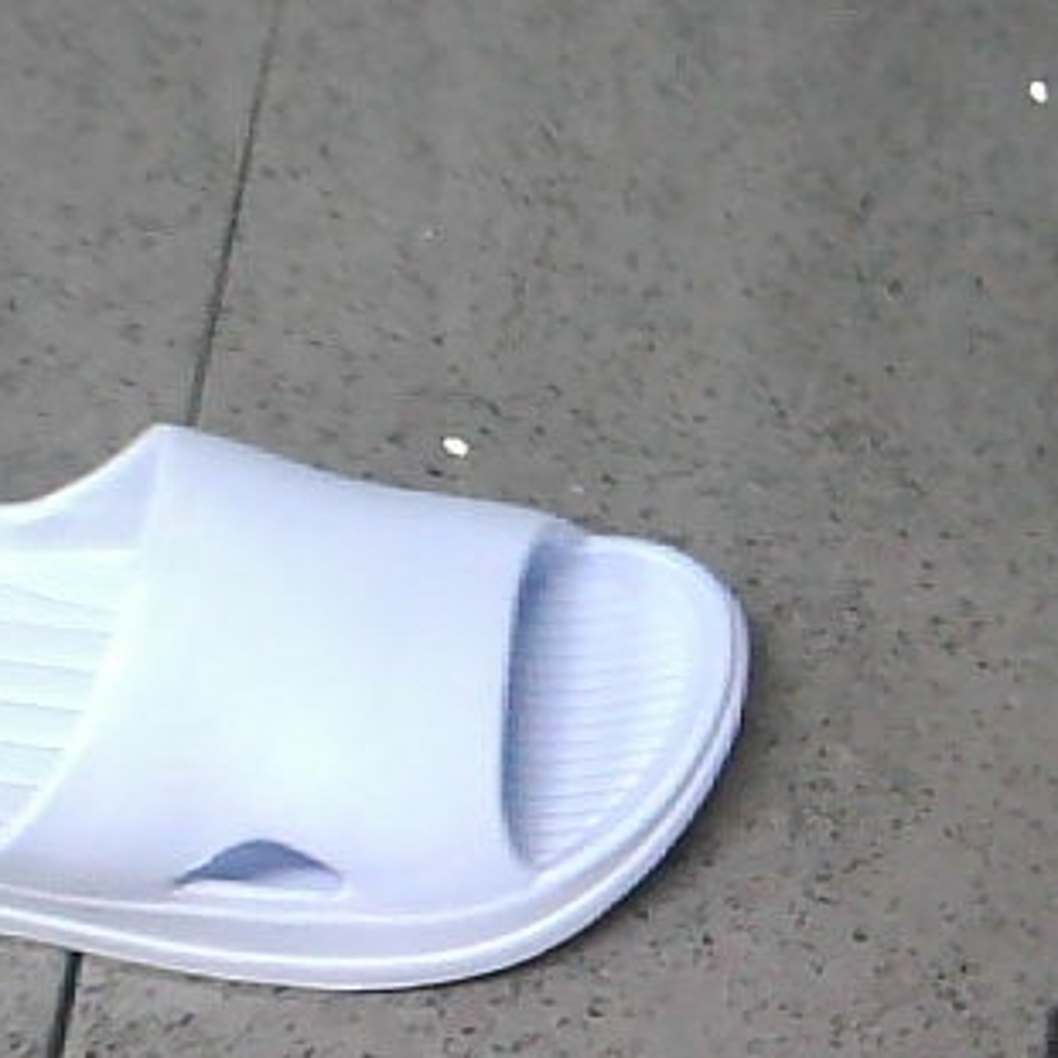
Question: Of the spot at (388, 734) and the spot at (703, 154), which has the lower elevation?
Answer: The spot at (703, 154)

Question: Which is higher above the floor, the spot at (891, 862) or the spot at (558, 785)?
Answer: The spot at (558, 785)

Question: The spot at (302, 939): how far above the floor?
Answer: 0.7 inches

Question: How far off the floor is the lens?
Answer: 12.3 inches

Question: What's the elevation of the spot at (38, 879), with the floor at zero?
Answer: 1.2 inches

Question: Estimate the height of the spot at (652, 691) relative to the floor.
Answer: 1.1 inches

